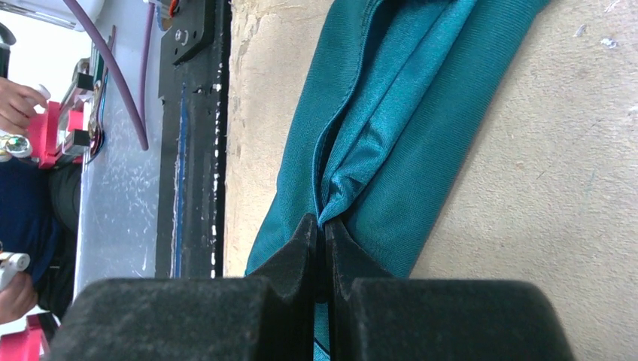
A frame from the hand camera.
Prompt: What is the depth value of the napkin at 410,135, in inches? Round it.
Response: 5 in.

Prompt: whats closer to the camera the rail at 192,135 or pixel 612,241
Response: Pixel 612,241.

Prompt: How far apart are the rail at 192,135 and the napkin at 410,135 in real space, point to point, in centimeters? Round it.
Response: 21 cm.

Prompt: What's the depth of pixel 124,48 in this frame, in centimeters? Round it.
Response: 46 cm.

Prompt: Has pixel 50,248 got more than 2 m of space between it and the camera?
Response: Nope.

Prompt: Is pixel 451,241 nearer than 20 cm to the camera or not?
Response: Yep.

